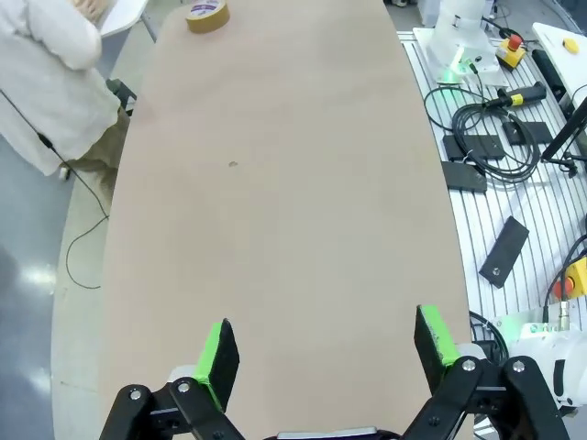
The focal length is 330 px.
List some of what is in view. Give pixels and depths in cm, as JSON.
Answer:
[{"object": "tabletop", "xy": [275, 184], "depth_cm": 53.8}]

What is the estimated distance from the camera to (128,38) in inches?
85.33

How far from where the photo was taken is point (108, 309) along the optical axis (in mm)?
495

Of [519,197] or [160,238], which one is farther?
[519,197]

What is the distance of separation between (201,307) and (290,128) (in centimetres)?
33.7

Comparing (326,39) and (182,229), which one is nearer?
(182,229)

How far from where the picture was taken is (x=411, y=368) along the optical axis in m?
0.416

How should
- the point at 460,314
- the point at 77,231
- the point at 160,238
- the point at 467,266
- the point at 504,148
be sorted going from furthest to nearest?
the point at 77,231 > the point at 504,148 > the point at 467,266 > the point at 160,238 > the point at 460,314

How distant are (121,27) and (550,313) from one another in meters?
1.351

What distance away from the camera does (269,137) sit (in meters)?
0.573

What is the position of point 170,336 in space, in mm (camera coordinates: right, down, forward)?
(-188, 174, 470)

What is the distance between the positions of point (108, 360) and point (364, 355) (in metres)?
0.411

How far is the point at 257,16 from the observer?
717 millimetres

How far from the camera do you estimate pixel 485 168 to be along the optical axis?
0.632 metres

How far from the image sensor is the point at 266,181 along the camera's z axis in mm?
542

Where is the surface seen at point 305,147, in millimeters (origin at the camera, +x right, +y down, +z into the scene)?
(24, -131, 558)

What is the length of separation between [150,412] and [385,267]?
0.425 meters

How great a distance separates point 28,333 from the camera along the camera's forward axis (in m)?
1.412
